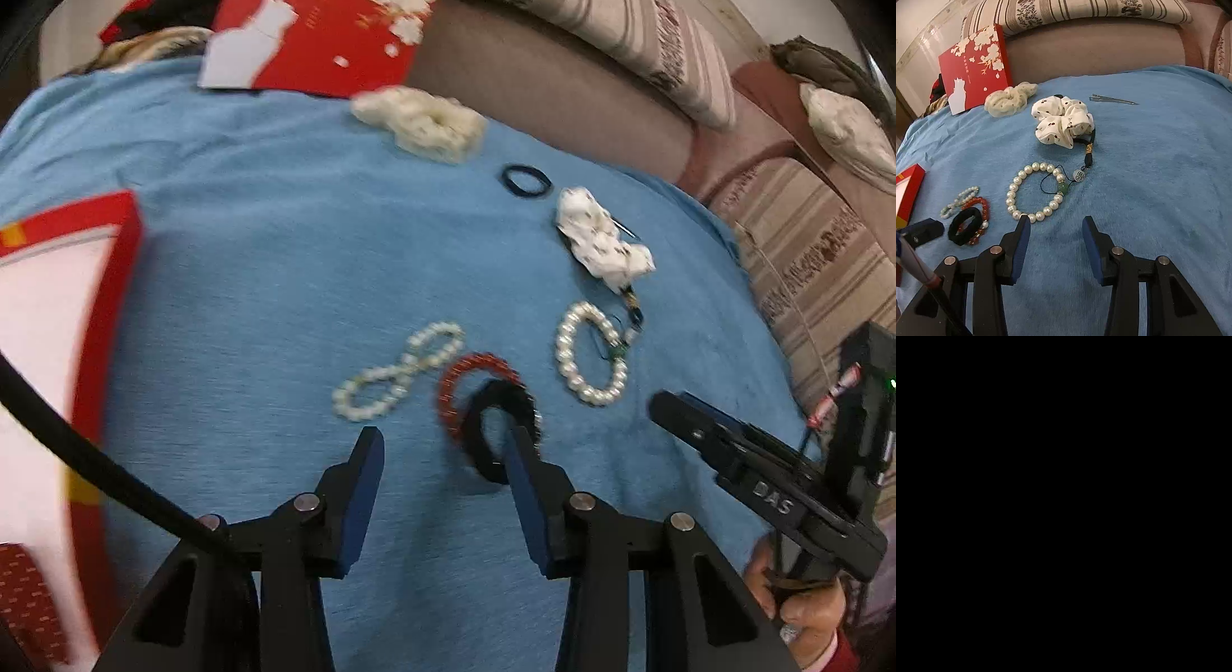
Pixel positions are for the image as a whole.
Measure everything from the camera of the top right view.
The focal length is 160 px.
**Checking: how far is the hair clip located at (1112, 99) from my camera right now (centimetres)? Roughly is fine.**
26 centimetres

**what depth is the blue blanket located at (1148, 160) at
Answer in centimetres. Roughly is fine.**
16 centimetres

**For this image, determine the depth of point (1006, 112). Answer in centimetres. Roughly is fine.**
30 centimetres

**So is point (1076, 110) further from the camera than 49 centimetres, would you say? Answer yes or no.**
no

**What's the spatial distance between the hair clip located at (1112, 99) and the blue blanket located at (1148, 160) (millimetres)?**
148 millimetres

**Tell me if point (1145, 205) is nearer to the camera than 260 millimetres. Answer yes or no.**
yes

